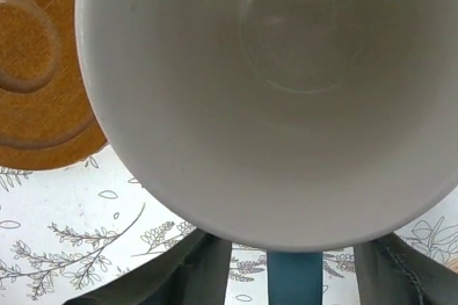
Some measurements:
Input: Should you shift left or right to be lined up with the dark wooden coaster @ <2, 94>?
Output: Left!
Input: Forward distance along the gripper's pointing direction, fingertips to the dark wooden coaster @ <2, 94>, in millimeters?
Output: I'd say 66 millimeters.
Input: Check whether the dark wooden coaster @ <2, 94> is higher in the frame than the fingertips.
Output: Yes.
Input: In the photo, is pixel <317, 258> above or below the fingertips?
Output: Pixel <317, 258> appears below the fingertips in the photo.
